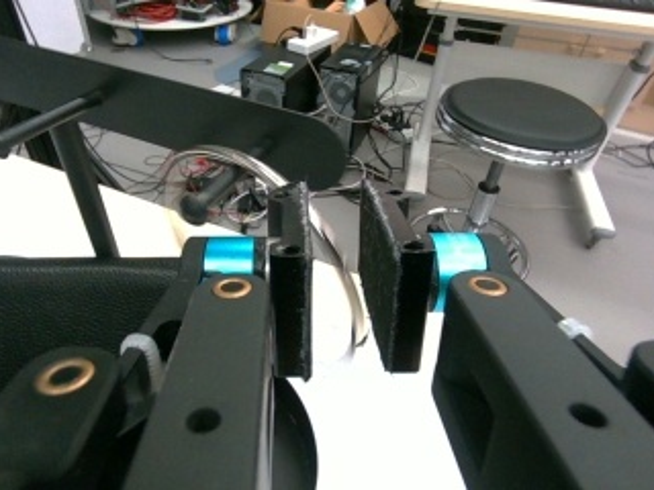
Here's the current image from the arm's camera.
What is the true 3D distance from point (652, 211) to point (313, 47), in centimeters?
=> 132.0
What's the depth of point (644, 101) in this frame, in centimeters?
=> 202.0
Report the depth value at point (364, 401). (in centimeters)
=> 27.1
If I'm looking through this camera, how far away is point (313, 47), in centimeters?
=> 152.4
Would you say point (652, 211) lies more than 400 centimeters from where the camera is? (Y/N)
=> N
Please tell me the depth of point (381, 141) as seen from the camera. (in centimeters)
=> 183.6
